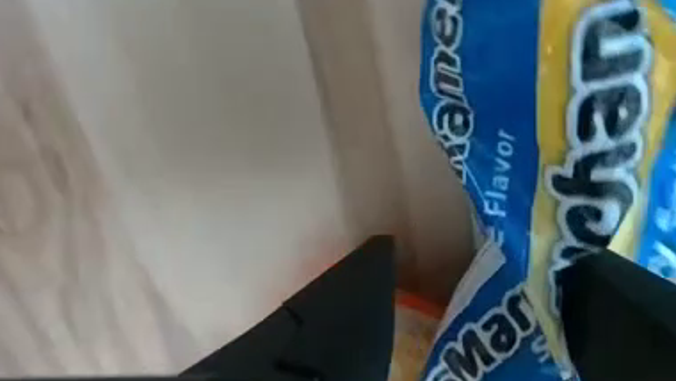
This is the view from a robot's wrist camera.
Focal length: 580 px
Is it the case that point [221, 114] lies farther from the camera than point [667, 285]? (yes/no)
Yes.
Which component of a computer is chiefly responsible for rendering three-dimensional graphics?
The graphics processing unit (GPU)
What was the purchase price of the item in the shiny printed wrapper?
The photo does not show the price, so I cannot tell.
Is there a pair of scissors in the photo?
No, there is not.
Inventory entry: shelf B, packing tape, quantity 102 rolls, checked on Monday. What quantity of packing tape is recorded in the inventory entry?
102 rolls
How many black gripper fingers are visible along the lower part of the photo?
Two black gripper fingers are visible.
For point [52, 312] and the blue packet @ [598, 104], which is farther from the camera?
Point [52, 312].
